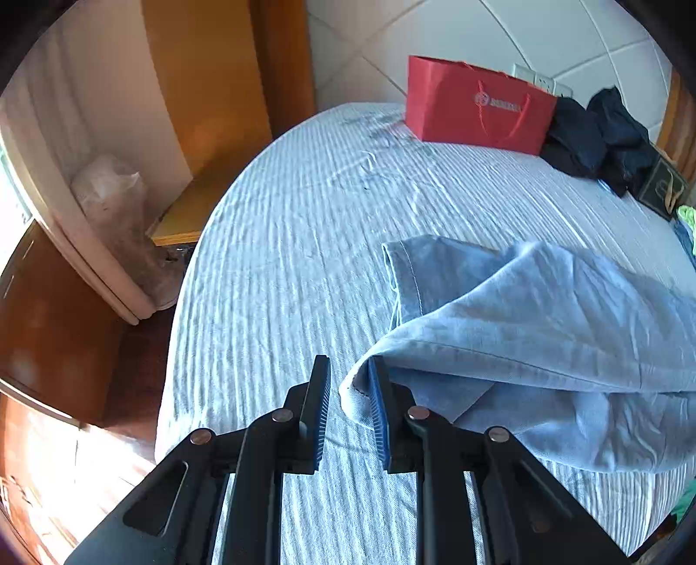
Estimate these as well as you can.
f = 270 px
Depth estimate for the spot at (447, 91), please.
29 centimeters
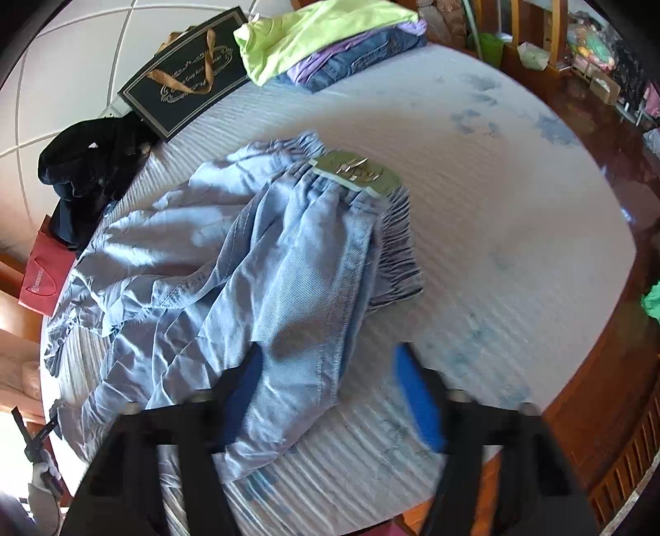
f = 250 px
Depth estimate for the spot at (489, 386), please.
13 centimeters
